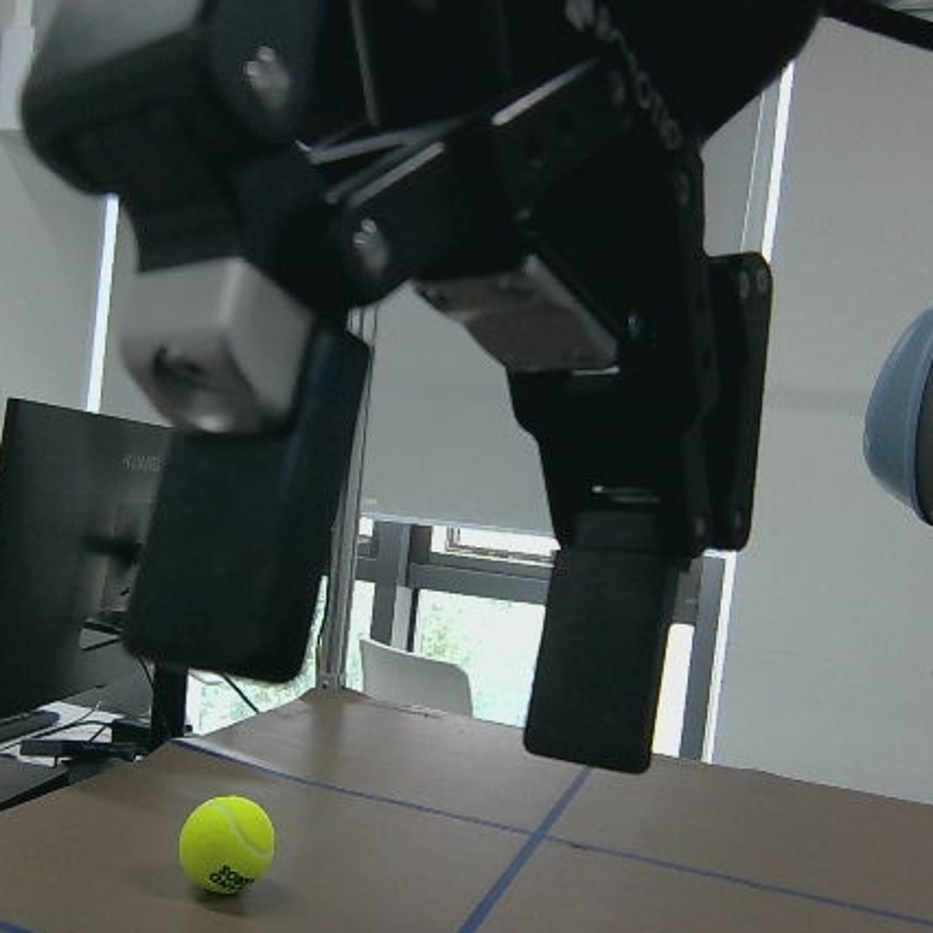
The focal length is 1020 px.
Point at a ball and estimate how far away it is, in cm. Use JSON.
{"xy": [228, 833], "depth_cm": 72.0}
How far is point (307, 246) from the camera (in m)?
0.12
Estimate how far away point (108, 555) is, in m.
1.18
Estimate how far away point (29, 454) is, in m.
0.99
